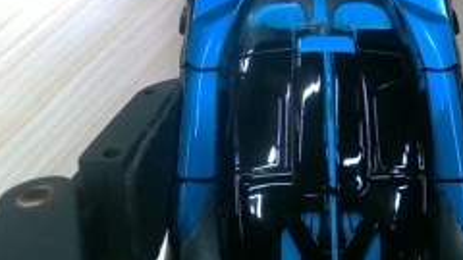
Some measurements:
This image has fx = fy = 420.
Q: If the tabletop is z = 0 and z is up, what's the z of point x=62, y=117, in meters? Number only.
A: 0.000
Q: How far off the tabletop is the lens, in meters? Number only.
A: 0.182
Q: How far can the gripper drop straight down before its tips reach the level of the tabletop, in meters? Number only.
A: 0.078
